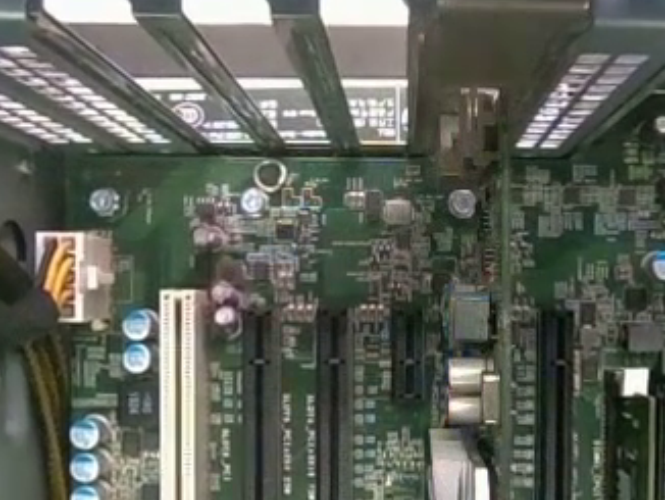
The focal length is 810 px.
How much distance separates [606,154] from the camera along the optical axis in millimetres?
223

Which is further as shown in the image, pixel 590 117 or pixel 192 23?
pixel 590 117

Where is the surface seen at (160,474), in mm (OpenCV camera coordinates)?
(-48, 63, 227)

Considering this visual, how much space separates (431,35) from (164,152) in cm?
12.2

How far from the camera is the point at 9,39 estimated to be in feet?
0.446

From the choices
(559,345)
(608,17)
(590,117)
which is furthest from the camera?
(559,345)

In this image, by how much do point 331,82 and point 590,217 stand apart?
0.097 meters

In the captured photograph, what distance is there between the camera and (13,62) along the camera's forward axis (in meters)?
0.151

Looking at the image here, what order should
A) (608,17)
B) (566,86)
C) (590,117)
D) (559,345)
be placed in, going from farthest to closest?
(559,345), (590,117), (566,86), (608,17)

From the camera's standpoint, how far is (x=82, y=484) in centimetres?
22.4

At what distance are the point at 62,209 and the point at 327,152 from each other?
0.076 meters

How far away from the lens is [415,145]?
8.49 inches

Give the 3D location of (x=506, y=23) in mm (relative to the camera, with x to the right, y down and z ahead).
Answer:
(27, -34, 122)

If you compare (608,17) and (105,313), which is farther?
(105,313)

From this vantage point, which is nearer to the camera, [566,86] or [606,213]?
[566,86]

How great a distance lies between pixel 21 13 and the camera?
0.127 m

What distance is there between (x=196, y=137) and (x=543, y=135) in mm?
90

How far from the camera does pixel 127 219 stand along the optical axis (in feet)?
0.767

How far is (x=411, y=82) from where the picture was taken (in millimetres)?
160

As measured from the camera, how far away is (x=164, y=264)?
232 millimetres

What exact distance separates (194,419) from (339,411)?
3.9 centimetres

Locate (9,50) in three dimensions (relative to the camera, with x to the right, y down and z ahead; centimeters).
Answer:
(-5.3, -3.3, 14.2)

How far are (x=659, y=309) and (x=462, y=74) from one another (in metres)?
0.110
